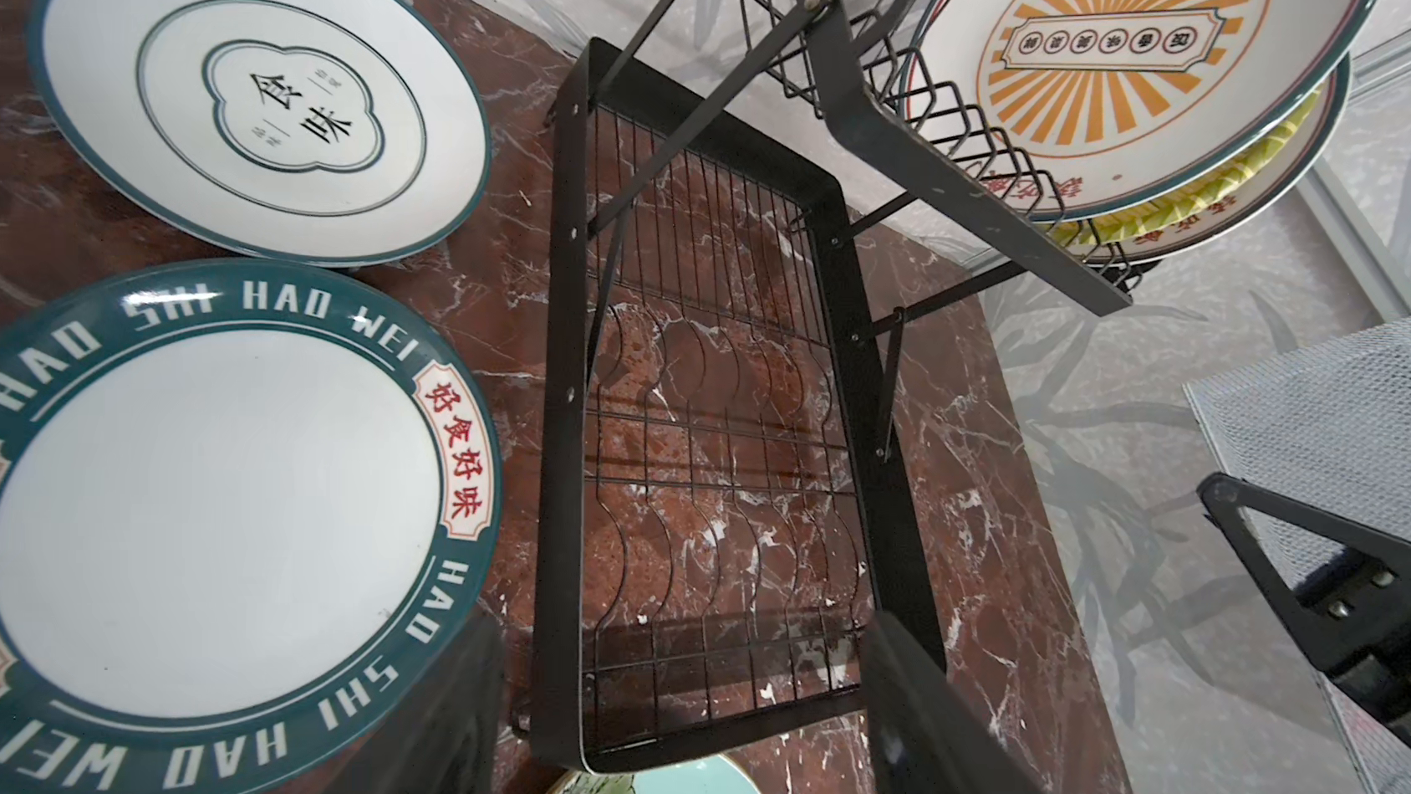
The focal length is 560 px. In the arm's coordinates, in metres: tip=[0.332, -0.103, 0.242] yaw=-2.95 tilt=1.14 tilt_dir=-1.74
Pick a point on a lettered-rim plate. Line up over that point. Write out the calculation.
Lettered-rim plate: at (60, 755)
Going straight down, the gripper lands at: (386, 677)
Offset right in the image ≈ -0.092 m
Offset up in the image ≈ -0.022 m
Image right, in the arm's axes = (cos(yaw), sin(yaw)) = (cos(-2.95), sin(-2.95)) = (-0.982, -0.190)
Image up, in the arm's axes = (-sin(yaw), cos(yaw)) = (0.190, -0.982)
Move = offset right × image right + offset up × image up = -0.092 × (-0.982, -0.190) + (-0.022) × (0.190, -0.982) = (0.086, 0.039) m
Target = tip + move = (0.332, -0.103) + (0.086, 0.039) = (0.418, -0.064) m
Length of the move = √(0.086² + 0.039²) = 0.094 m
Lined up to begin with (within 0.02 m)? 0.094 ≥ 0.02, so no
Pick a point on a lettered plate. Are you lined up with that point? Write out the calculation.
Lettered plate: at (267, 100)
Going straight down, the gripper lands at: (386, 677)
Offset right in the image ≈ -0.127 m
Offset up in the image ≈ 0.254 m
Image right, in the arm's axes = (cos(yaw), sin(yaw)) = (cos(-2.95), sin(-2.95)) = (-0.982, -0.190)
Image up, in the arm's axes = (-sin(yaw), cos(yaw)) = (0.190, -0.982)
Move = offset right × image right + offset up × image up = -0.127 × (-0.982, -0.190) + 0.254 × (0.190, -0.982) = (0.173, -0.225) m
Target = tip + move = (0.332, -0.103) + (0.173, -0.225) = (0.505, -0.328) m
Length of the move = √(0.173² + (-0.225)²) = 0.284 m
Lined up (within 0.02 m)? 0.284 ≥ 0.02, so no
